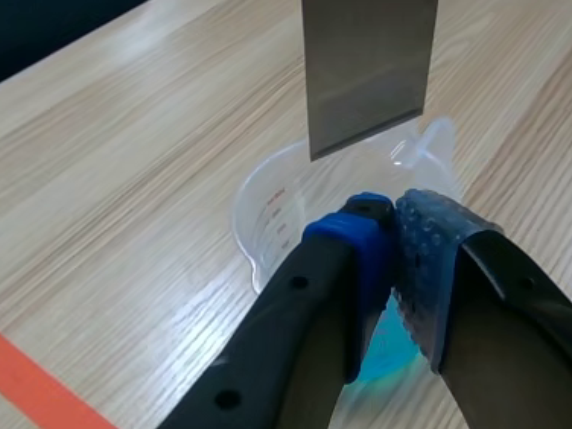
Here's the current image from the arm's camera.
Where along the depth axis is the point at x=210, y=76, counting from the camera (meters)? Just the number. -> 0.499
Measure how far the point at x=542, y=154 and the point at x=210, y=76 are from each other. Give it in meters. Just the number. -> 0.271
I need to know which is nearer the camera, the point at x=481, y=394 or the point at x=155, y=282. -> point at x=481, y=394
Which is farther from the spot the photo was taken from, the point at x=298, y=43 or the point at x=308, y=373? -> point at x=298, y=43
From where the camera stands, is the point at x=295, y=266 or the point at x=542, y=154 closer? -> point at x=295, y=266
